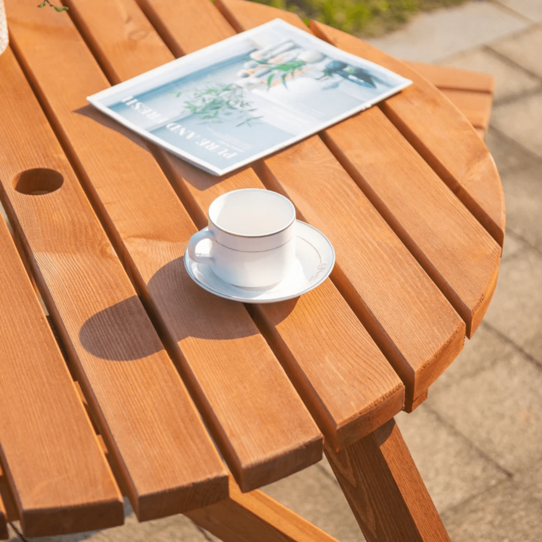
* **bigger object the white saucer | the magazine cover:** The magazine cover.
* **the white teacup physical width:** 91 mm.
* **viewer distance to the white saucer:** 962 mm.
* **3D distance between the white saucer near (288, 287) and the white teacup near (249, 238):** 71 mm.
